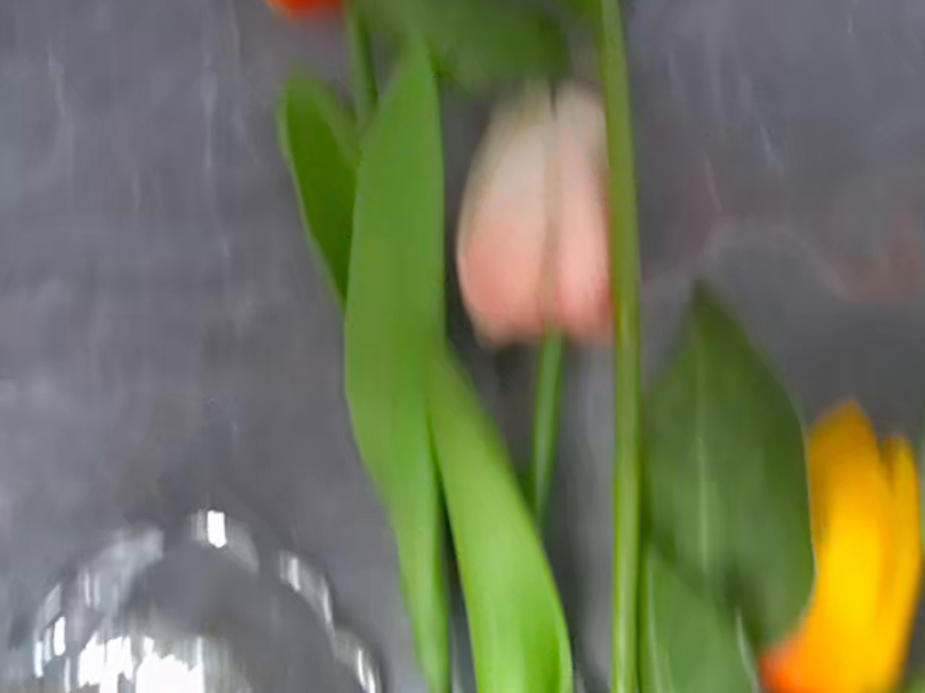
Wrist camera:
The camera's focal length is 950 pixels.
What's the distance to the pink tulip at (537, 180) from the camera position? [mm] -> 167 mm
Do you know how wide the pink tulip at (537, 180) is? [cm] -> 2.6 cm
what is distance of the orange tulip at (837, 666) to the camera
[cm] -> 15.5 cm
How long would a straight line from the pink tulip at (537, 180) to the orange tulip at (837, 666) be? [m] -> 0.091 m
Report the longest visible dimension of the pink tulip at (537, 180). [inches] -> 1.7 in
